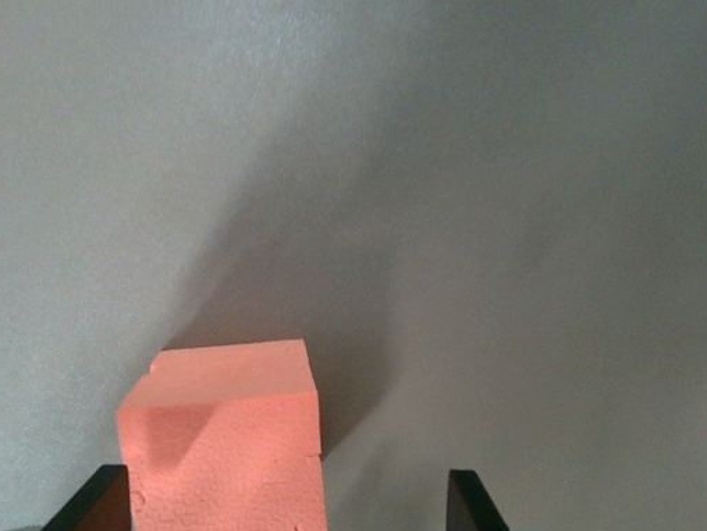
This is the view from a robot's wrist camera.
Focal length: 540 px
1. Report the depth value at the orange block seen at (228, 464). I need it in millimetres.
152
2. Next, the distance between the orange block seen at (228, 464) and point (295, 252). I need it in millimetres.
88
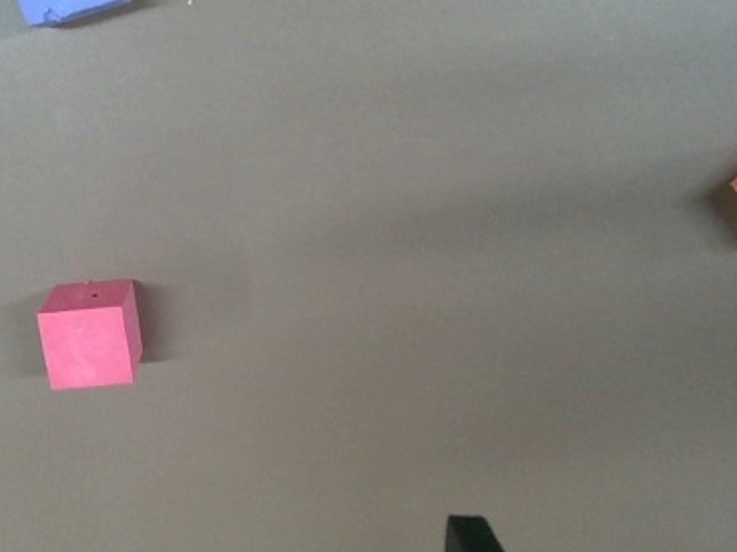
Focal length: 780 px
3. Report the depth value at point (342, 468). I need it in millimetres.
655
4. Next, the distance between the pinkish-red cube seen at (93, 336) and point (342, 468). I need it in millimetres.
244
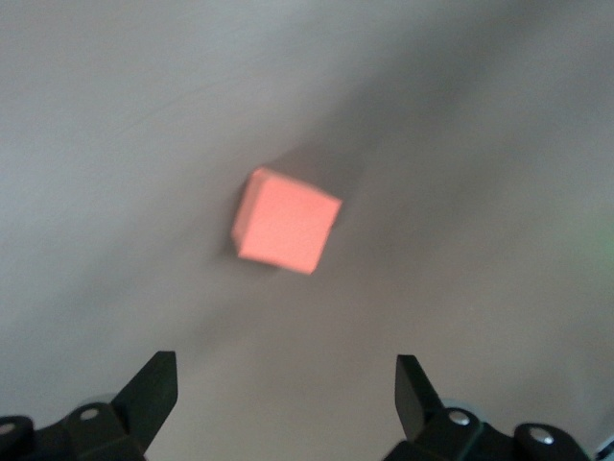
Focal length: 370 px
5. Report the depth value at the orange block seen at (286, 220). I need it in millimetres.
264
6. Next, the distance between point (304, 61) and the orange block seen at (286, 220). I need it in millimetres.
134
